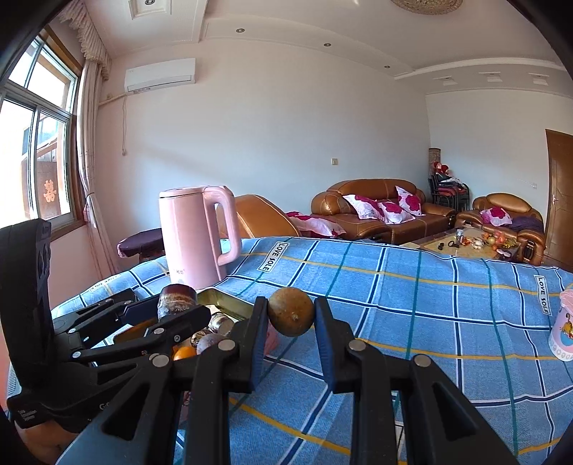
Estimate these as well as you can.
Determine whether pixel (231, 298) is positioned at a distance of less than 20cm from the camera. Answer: nope
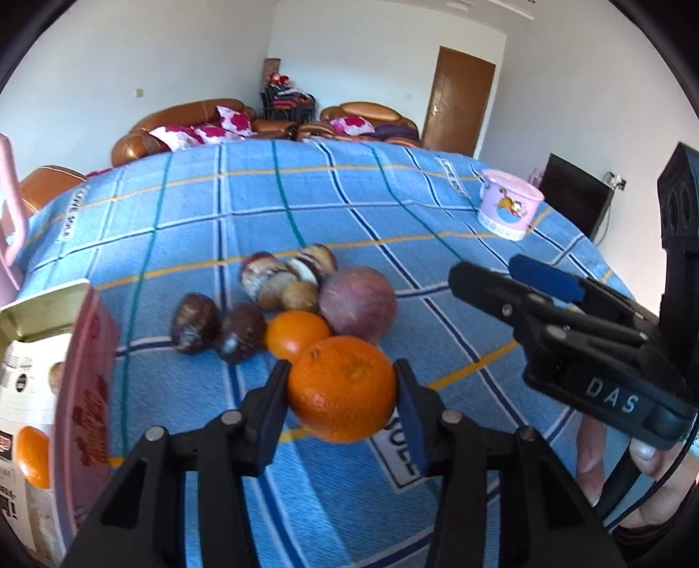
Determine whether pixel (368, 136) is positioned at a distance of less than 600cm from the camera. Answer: yep
